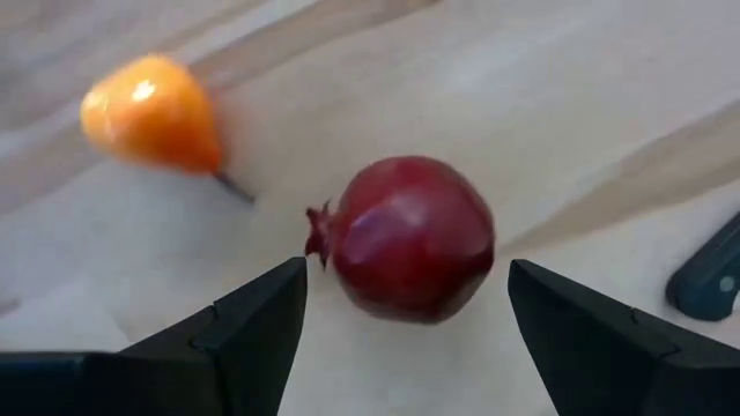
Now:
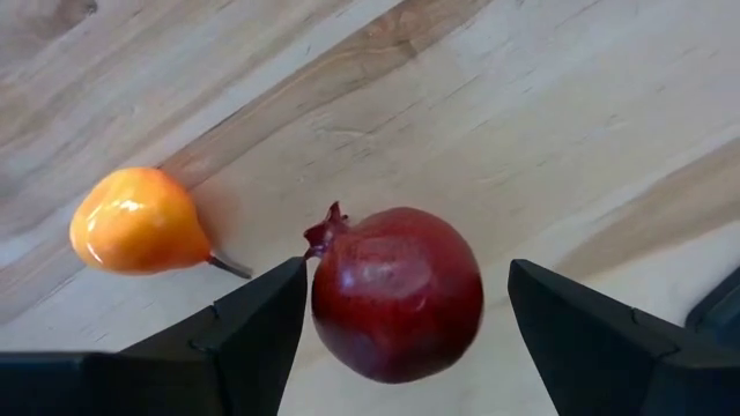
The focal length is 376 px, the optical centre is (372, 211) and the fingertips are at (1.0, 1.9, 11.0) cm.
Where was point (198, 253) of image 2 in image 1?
[206, 158]
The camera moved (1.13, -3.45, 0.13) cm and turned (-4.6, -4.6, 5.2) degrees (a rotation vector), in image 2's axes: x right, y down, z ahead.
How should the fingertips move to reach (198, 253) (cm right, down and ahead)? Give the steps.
In image 1: (206, 158)
Lens distortion: small
Without the rotation = (206, 158) rotated by (4.6, 4.6, -5.2) degrees = (234, 143)
Disparity in y = 143 - 253 = -110 px
Pixels from centre = 143 - 211 = -68 px
Depth = (focal length * move down - pixels from centre * move ahead) / disparity = (376 * (-3.45) - (-68) * 0.13) / (-110) = (-1297.2 - (-8.84)) / (-110) = -1288.36 / (-110) = 11.7 cm
Right of the camera = (x - centre x) * depth / focal length = (198 - 372) * 11.7 / 376 = -5.4 cm
Down from the camera = (y - centre y) * depth / focal length = (253 - 211) * 11.7 / 376 = 1.3 cm
From the fingertips = (right, down, depth) - fingertips = (-5.4, 1.3, 11.7) - (1.0, 1.9, 11.0) = (-6.4, -0.6, 0.7) cm
Between the fingers? no
